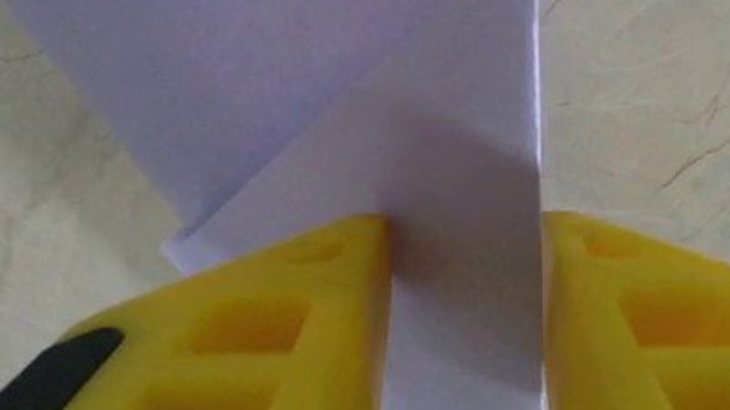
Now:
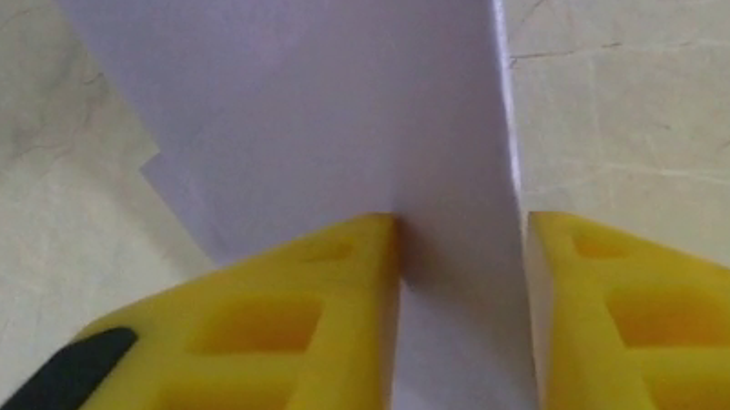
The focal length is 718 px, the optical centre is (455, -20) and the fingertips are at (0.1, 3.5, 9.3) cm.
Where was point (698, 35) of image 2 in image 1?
[634, 95]
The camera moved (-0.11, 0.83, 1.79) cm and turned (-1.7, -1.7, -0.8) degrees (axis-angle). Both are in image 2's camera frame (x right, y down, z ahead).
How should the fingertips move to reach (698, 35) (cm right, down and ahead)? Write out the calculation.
In image 1: (634, 95)
Lens distortion: small
With the camera's turn undone = (634, 95) rotated by (1.7, 1.7, 0.8) degrees = (654, 77)
Shift in x = 654 - 698 = -44 px
Pixels from centre = 654 - 455 = 199 px
Depth = (focal length * move right - pixels from centre * move ahead) / shift = (718 * (-0.11) - 199 * 1.79) / (-44) = (-78.98 - 356.21) / (-44) = -435.19 / (-44) = 9.9 cm
Right of the camera = (x - centre x) * depth / focal length = (698 - 455) * 9.9 / 718 = 3.4 cm
Down from the camera = (y - centre y) * depth / focal length = (35 - (-20)) * 9.9 / 718 = 0.8 cm
Offset = (right, down, depth) - fingertips = (3.4, 0.8, 9.9) - (0.1, 3.5, 9.3) = (3.3, -2.7, 0.6) cm
Between the fingers? no
